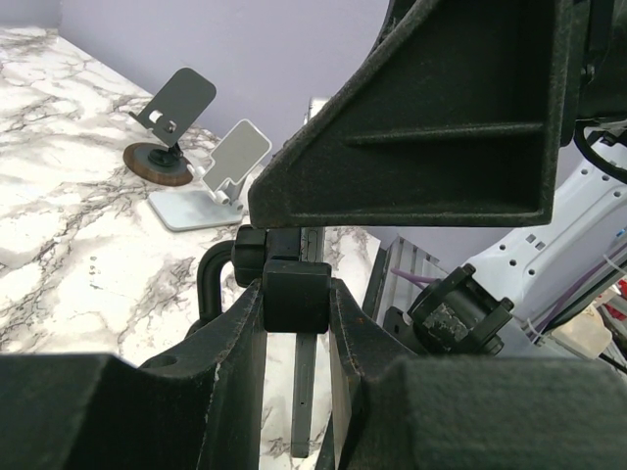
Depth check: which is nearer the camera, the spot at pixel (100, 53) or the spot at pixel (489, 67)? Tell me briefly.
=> The spot at pixel (489, 67) is the nearer one.
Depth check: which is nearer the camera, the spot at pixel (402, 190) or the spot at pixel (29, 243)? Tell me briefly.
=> The spot at pixel (402, 190) is the nearer one.
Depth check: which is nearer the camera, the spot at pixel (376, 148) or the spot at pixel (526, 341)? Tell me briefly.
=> The spot at pixel (376, 148) is the nearer one.
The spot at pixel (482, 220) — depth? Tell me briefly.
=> About 0.102 meters.
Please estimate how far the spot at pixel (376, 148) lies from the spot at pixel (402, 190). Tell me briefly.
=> Around 0.014 meters.
